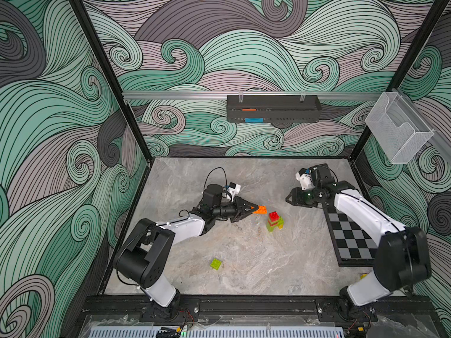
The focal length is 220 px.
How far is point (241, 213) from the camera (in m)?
0.777
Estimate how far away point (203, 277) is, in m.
0.824
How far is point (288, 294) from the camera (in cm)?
78.5
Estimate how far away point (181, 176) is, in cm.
115.8
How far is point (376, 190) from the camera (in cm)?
108.1
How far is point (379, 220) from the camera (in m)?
0.500
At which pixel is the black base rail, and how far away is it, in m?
(401, 309), 0.760 m
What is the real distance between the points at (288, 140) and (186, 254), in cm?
77.5
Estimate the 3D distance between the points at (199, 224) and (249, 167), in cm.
60.1
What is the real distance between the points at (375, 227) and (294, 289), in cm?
44.1
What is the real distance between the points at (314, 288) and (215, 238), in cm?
43.2
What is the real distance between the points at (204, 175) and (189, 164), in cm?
11.6
